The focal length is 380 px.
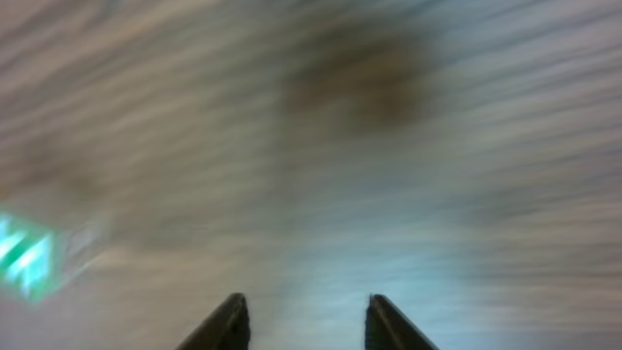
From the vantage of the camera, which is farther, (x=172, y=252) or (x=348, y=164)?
(x=172, y=252)

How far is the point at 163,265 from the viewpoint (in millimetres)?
167

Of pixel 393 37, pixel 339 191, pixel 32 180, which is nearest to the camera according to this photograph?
pixel 393 37

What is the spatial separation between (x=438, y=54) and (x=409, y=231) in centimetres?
6.4

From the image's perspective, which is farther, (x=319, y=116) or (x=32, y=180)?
(x=32, y=180)

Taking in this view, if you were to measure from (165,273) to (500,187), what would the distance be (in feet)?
0.469

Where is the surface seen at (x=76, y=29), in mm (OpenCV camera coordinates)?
(-88, -55, 138)

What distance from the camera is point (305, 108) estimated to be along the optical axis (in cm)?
13.4

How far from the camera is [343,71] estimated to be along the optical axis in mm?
127

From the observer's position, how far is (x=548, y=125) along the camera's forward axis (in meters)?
0.122

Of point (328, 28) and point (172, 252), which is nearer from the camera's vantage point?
point (328, 28)

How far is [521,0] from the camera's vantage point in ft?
0.368

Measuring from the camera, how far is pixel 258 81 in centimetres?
13.3

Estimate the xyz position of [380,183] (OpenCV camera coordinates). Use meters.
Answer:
(0.026, 0.003, 0.138)

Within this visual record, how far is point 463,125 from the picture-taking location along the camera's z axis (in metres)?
0.127

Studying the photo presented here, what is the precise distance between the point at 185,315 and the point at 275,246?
0.203 ft

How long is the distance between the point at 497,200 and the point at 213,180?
0.349 feet

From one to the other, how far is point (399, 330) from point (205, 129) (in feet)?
0.336

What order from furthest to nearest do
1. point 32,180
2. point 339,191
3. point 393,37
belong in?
point 32,180
point 339,191
point 393,37

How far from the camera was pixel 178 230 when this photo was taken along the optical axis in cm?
16.0

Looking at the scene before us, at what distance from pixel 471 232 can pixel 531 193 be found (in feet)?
0.080

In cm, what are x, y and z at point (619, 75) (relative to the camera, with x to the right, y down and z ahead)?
(9.4, -3.0, 11.5)

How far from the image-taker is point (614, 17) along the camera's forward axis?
0.361 feet
